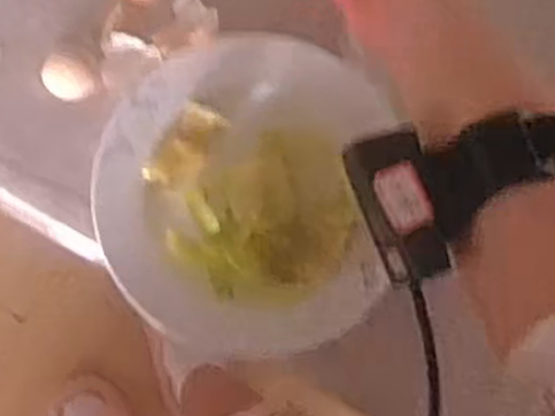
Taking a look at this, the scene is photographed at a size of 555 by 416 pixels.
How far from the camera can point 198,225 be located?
57.6 cm

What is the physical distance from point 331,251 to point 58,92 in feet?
0.660

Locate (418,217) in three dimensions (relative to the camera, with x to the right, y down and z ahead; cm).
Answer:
(6.3, 0.4, 41.2)

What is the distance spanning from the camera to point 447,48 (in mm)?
445

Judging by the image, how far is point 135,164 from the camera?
57.2 centimetres

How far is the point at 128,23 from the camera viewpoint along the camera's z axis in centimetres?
58.3

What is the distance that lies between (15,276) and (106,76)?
0.800 meters

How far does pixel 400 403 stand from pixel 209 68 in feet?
1.690

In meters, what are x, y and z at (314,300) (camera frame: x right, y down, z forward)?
(0.023, 0.058, 0.583)

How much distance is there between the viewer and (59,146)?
0.588 m

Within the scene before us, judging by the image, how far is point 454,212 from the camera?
428 millimetres

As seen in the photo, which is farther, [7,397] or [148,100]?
[7,397]

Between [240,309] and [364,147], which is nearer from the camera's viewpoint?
[364,147]

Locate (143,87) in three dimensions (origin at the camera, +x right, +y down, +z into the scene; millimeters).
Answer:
(-84, -75, 572)

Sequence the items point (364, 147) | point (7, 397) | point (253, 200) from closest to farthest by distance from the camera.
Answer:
point (364, 147) → point (253, 200) → point (7, 397)

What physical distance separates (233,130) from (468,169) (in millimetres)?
196

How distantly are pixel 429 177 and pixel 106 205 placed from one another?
0.228 meters

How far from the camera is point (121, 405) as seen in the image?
127.5cm

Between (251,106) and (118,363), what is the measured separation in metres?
0.794

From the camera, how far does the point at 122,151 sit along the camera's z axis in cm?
57.2

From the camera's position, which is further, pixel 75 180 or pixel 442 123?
pixel 75 180

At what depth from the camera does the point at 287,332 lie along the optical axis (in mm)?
583

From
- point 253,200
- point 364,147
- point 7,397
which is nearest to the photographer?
point 364,147
